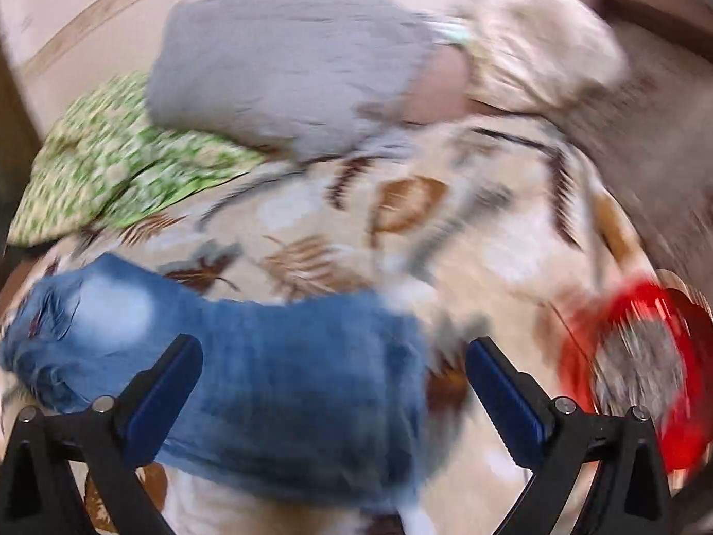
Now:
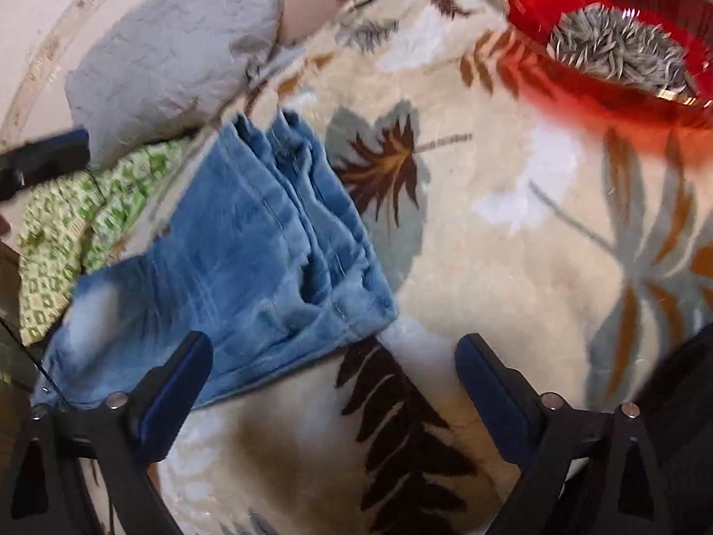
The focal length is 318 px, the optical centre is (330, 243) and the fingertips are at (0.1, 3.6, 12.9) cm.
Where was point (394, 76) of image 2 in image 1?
[488, 277]
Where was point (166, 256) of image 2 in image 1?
[232, 329]
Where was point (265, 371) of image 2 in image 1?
[308, 483]
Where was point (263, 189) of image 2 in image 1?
[364, 374]
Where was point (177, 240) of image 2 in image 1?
[253, 332]
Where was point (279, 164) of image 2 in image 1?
[384, 355]
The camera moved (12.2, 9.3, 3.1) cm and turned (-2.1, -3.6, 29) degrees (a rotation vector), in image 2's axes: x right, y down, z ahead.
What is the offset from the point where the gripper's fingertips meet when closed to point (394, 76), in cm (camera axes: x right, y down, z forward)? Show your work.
Match in image 1: (488, 277)
Lens distortion: too large to triangulate
Depth ≈ 26.7 cm
Right of the camera ≈ 6.0 cm
Down from the camera ≈ -15.8 cm
From the fingertips = (right, down, depth) − fingertips = (6.0, -15.8, 26.7) − (0.1, 3.6, 12.9) = (5.9, -19.4, 13.8) cm
Between the fingers? no
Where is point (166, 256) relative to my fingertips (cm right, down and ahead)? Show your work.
Match in image 1: (232, 329)
Lens distortion: too large to triangulate
Depth ≈ 26.2 cm
Right of the camera ≈ -15.0 cm
Down from the camera ≈ 1.2 cm
From the fingertips = (right, down, depth) − fingertips = (-15.0, 1.2, 26.2) − (0.1, 3.6, 12.9) = (-15.1, -2.4, 13.3) cm
Between the fingers? no
